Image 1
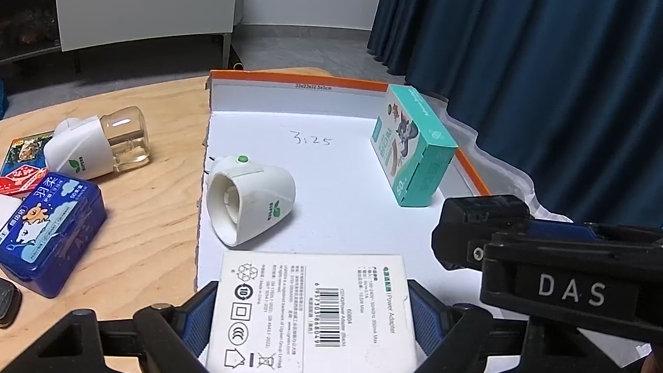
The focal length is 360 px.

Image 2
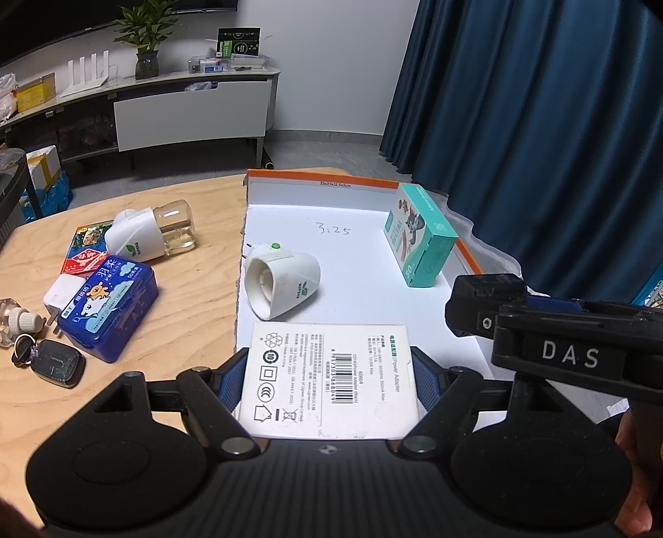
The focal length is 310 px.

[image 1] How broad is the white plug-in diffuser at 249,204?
0.063 meters

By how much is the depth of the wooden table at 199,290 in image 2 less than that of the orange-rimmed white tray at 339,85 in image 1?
0.109 meters

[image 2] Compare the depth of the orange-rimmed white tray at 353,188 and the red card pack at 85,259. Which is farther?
The orange-rimmed white tray

